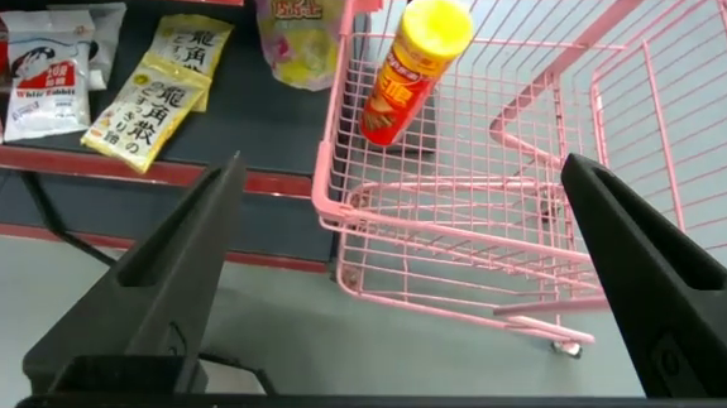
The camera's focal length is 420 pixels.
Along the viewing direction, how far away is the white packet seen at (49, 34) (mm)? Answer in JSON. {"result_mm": 688}
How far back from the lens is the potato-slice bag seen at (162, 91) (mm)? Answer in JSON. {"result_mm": 684}
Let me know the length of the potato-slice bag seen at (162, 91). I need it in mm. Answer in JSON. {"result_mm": 184}
